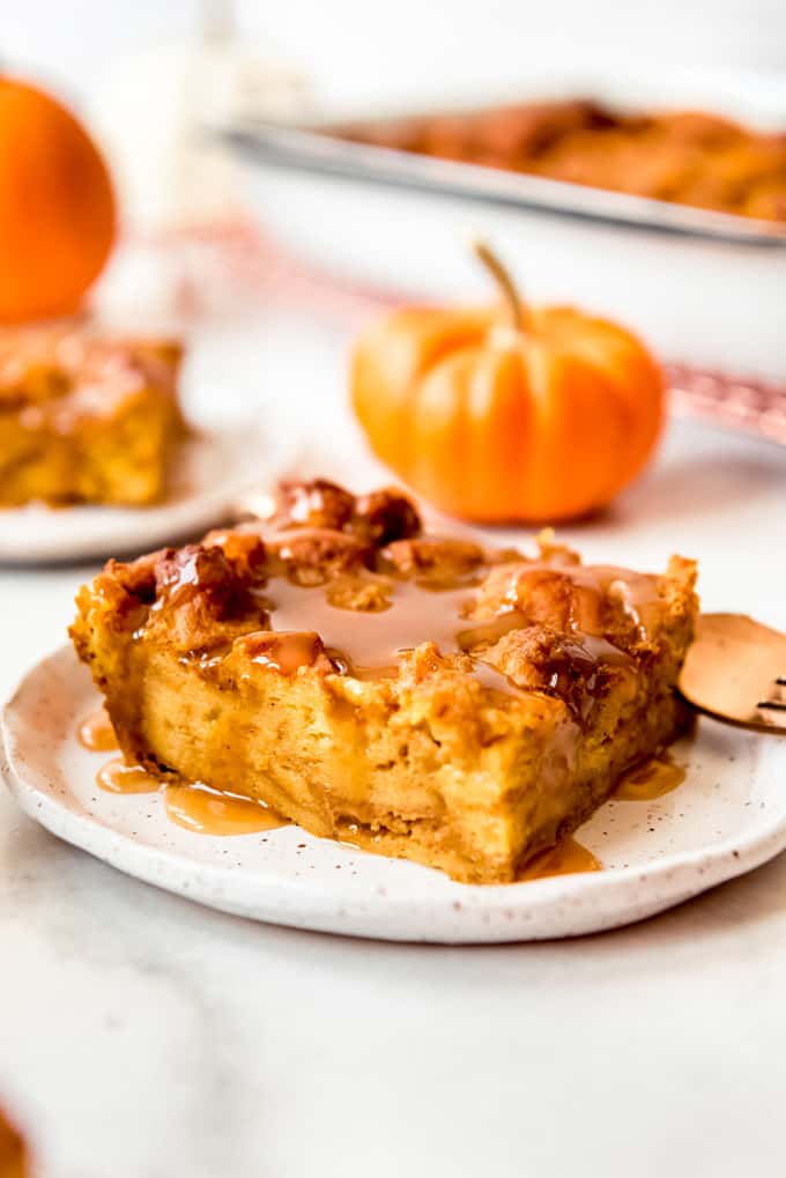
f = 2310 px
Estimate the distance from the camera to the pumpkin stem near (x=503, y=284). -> 536 millimeters
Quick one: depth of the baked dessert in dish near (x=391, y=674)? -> 378 millimeters
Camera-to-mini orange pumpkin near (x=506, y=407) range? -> 525 millimeters
